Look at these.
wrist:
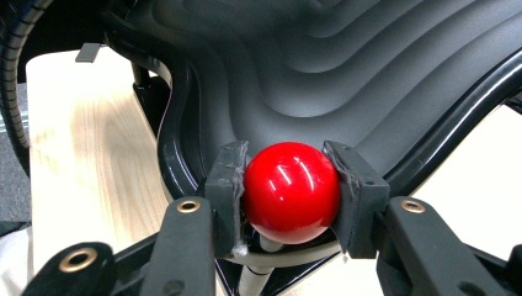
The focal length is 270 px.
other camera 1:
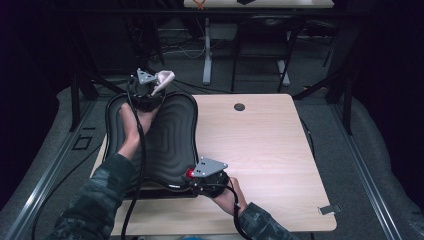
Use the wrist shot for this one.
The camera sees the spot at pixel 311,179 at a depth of 77 millimetres.
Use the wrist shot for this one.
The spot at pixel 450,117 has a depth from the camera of 127 millimetres.
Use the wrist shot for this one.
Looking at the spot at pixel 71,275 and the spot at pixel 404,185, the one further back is the spot at pixel 404,185.
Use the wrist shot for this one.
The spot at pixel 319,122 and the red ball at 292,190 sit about 89 millimetres from each other.
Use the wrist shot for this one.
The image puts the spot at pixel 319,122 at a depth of 156 millimetres.
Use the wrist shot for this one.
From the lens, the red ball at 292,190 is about 76 millimetres away.
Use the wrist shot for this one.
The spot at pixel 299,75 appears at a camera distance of 176 millimetres.
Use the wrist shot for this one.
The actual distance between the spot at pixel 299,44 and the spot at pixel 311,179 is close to 139 millimetres.
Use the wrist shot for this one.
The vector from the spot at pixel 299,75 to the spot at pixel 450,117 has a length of 88 millimetres.
